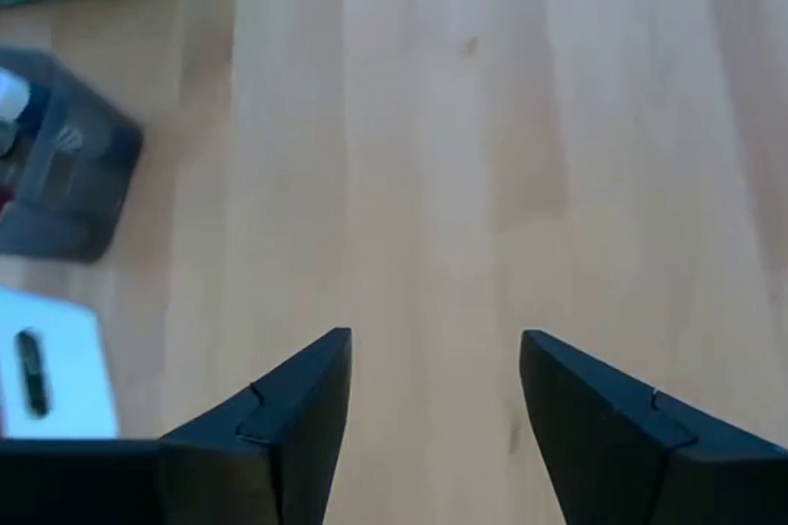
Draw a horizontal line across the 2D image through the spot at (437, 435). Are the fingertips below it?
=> no
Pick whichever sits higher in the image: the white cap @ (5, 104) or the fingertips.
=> the white cap @ (5, 104)
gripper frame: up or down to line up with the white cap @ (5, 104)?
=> up
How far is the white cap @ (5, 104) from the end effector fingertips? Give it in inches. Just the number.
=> 12.9
